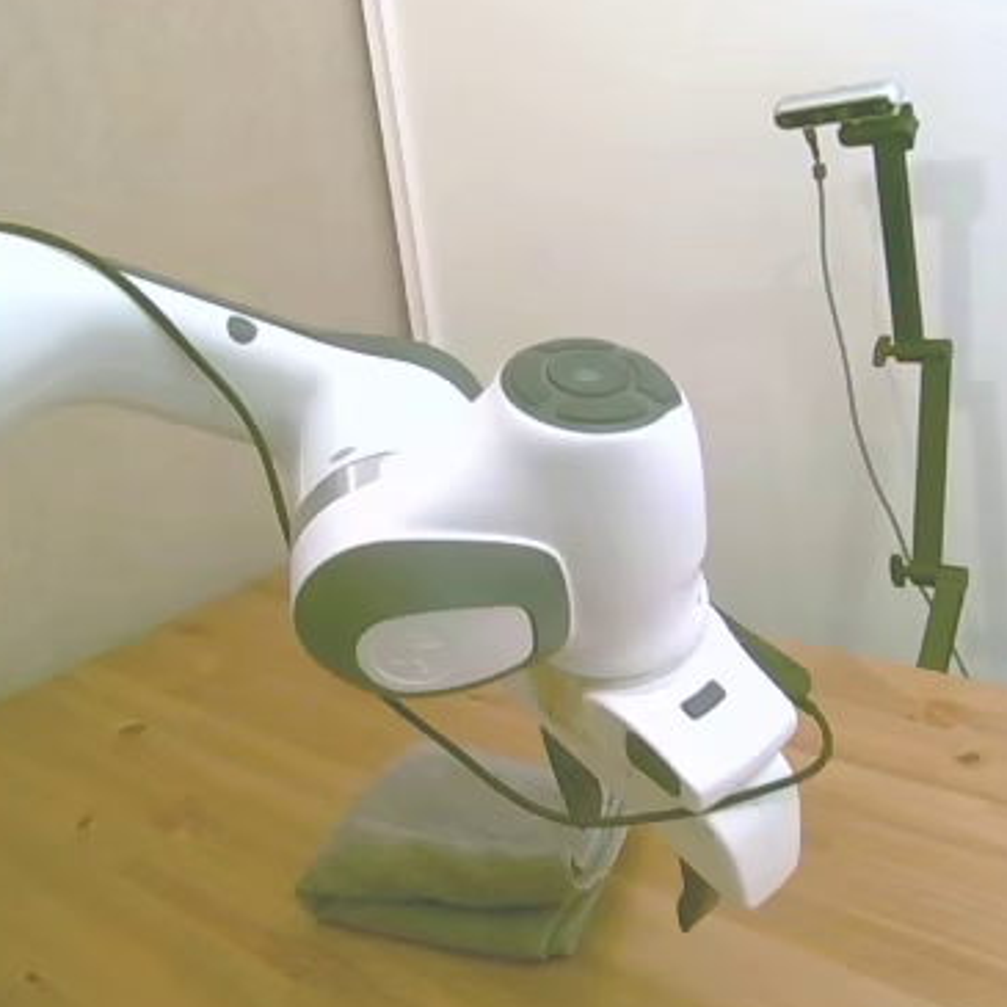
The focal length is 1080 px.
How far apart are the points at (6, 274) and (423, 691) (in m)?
0.222
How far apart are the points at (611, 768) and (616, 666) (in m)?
0.110
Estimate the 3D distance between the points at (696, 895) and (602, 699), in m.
0.156
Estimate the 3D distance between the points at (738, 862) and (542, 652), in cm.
13.8
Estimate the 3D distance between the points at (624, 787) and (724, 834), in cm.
8.6
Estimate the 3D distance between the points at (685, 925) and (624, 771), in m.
0.117
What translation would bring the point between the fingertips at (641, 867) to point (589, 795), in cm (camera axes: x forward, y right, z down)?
1.1, -3.0, -3.8
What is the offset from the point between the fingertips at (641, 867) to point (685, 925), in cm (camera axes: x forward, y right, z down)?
-4.4, 1.8, 1.3
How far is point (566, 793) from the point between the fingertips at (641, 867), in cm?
5.9
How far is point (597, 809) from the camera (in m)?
0.651
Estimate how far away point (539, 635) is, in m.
0.425
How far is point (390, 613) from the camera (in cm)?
40.7
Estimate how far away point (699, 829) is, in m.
0.497
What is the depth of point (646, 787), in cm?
52.2
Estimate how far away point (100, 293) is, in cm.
43.0
